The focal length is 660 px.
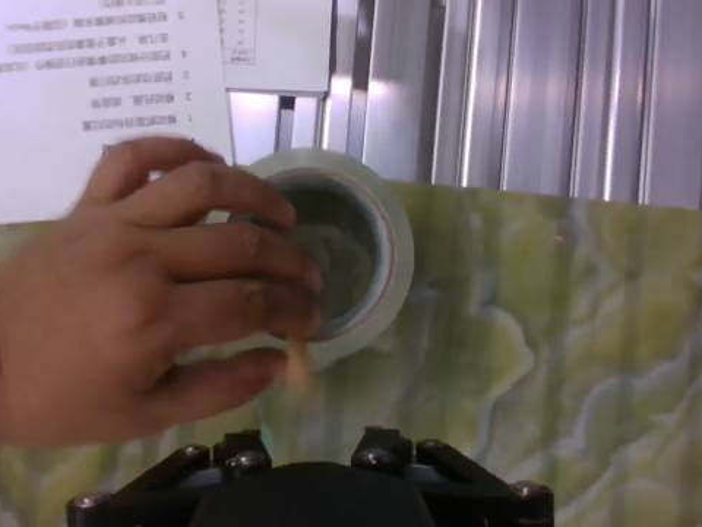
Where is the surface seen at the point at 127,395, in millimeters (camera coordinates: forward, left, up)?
(217, 74, -44)

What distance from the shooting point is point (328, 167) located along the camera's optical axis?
0.310 meters

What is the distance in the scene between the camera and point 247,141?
0.362 metres

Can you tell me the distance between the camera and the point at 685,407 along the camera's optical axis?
37.7 centimetres

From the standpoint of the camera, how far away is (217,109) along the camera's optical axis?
0.361 meters

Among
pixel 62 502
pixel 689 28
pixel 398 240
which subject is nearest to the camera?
pixel 398 240

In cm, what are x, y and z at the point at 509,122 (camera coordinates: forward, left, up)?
(37.4, -8.9, 7.9)

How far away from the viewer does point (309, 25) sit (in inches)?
14.36

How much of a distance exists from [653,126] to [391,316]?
0.638 feet

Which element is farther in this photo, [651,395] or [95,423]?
[651,395]

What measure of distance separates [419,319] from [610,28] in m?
0.196

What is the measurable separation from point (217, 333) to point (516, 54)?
0.250 metres

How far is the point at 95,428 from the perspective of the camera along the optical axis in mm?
222

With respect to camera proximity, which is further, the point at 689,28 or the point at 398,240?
the point at 689,28

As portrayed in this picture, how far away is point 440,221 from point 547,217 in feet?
0.196

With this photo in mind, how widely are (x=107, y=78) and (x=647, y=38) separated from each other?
0.302 m

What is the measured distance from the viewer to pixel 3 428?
8.88 inches

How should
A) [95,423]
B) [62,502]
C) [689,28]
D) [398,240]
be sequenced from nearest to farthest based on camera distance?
[95,423], [398,240], [62,502], [689,28]

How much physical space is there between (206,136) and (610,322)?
0.807 ft

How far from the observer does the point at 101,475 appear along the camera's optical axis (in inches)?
14.00

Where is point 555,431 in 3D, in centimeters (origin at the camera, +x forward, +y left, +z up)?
(37.2, -11.2, -9.2)

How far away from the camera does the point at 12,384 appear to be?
0.219 metres
